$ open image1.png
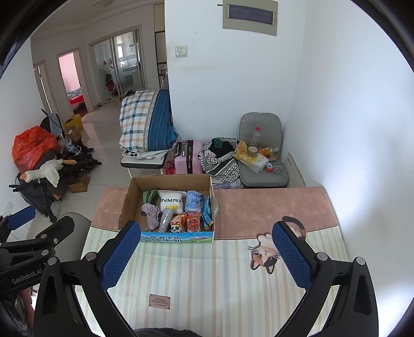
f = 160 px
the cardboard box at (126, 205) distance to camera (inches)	20.6
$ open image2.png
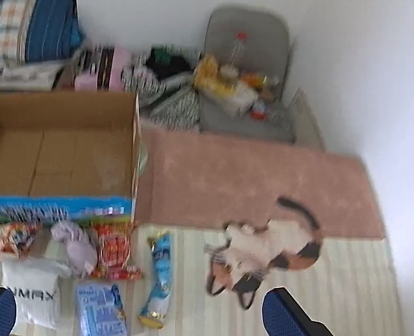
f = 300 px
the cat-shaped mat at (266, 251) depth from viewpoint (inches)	21.6
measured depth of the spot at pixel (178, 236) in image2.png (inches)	20.4
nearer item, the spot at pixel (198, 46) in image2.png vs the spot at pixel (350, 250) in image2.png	spot at pixel (350, 250) in image2.png
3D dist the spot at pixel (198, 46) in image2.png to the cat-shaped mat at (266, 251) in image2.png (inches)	38.5
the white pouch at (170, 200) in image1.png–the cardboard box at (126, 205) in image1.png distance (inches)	6.6
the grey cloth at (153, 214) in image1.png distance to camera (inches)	20.8
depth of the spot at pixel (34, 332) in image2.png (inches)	13.7
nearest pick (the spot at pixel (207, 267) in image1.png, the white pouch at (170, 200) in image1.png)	spot at pixel (207, 267) in image1.png
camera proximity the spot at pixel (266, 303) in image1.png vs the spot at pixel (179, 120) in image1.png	spot at pixel (266, 303) in image1.png
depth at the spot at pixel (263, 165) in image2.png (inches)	26.6
